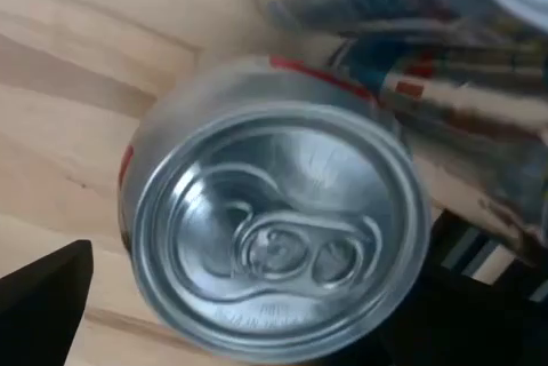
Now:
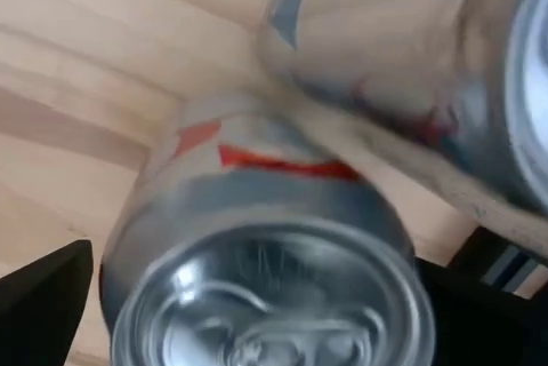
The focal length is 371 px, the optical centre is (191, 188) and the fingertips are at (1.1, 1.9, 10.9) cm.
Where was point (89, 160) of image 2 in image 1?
[92, 109]
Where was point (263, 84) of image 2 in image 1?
[262, 27]
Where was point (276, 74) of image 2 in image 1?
[271, 10]
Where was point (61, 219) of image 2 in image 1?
[64, 170]
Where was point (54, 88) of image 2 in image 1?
[52, 35]
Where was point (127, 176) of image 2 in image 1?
[130, 124]
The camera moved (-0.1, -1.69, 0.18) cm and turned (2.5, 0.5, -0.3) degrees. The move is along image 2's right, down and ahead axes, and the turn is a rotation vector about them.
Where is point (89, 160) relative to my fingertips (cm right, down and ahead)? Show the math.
Match in image 1: (92, 109)
Lens distortion: small
Corrected for the turn = (92, 109) rotated by (-2.5, -0.5, 0.3) degrees = (90, 125)
Shift in y = 125 - 160 = -35 px
Pixels from centre = 125 - 188 = -63 px
Depth = (focal length * move down - pixels from centre * move ahead) / shift = (371 * (-1.69) - (-63) * 0.18) / (-35) = (-626.99 - (-11.34)) / (-35) = -615.65 / (-35) = 17.6 cm
Right of the camera = (x - centre x) * depth / focal length = (89 - 191) * 17.6 / 371 = -4.8 cm
Down from the camera = (y - centre y) * depth / focal length = (160 - 188) * 17.6 / 371 = -1.3 cm
Offset = (right, down, depth) - fingertips = (-4.8, -1.3, 17.6) - (1.1, 1.9, 10.9) = (-5.9, -3.2, 6.7) cm
Between the fingers? no
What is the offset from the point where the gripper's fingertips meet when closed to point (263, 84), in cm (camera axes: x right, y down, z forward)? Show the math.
Match in image 1: (262, 27)
Lens distortion: small
Corrected for the turn = (262, 27) rotated by (-2.5, -0.5, 0.3) degrees = (258, 46)
Shift in y = 46 - 84 = -38 px
Pixels from centre = 46 - 188 = -142 px
Depth = (focal length * move down - pixels from centre * move ahead) / shift = (371 * (-1.69) - (-142) * 0.18) / (-38) = (-626.99 - (-25.56)) / (-38) = -601.43 / (-38) = 15.8 cm
Right of the camera = (x - centre x) * depth / focal length = (263 - 191) * 15.8 / 371 = 3.1 cm
Down from the camera = (y - centre y) * depth / focal length = (84 - 188) * 15.8 / 371 = -4.4 cm
Offset = (right, down, depth) - fingertips = (3.1, -4.4, 15.8) - (1.1, 1.9, 10.9) = (2.0, -6.3, 4.9) cm
Between the fingers? no
